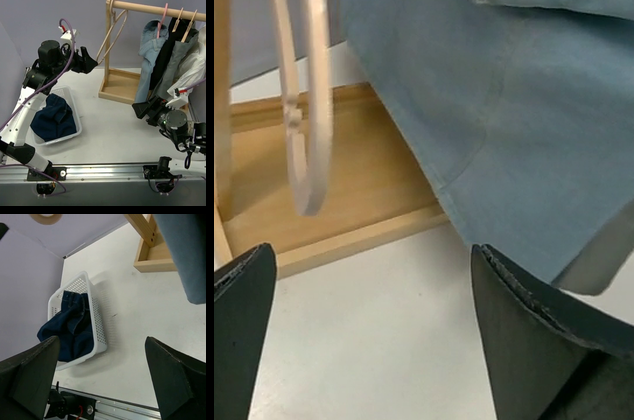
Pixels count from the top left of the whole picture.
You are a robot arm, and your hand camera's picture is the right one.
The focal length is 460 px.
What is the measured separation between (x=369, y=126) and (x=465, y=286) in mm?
282

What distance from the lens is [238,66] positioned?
0.676 metres

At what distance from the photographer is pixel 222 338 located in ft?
0.330

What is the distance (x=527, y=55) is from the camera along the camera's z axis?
0.351 metres

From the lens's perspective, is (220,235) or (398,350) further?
(398,350)

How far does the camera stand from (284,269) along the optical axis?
1.768 ft

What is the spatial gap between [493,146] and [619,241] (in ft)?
0.494

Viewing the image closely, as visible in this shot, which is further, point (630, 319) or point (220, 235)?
point (630, 319)

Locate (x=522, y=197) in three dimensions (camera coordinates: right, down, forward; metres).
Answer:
(0.089, -0.011, 0.424)

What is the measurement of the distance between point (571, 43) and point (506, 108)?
0.090 meters

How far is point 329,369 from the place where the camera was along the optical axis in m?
0.539

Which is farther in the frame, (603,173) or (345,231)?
(345,231)

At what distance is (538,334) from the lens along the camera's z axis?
3.36 inches

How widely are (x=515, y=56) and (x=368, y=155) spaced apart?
1.189 feet

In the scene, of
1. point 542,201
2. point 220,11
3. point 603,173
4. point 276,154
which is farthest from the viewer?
point 276,154

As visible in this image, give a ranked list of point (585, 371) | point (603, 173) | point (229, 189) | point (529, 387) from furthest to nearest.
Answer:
1. point (229, 189)
2. point (603, 173)
3. point (529, 387)
4. point (585, 371)

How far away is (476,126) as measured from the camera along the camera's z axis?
449 millimetres

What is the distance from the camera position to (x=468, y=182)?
1.592 feet

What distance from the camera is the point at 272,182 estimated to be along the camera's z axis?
2.008 ft

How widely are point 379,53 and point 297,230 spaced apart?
0.250m

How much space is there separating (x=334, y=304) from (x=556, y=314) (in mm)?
515

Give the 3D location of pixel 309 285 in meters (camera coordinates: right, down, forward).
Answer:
(-0.146, 0.095, 0.575)

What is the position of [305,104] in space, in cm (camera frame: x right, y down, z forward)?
(-16.7, -14.9, 63.3)
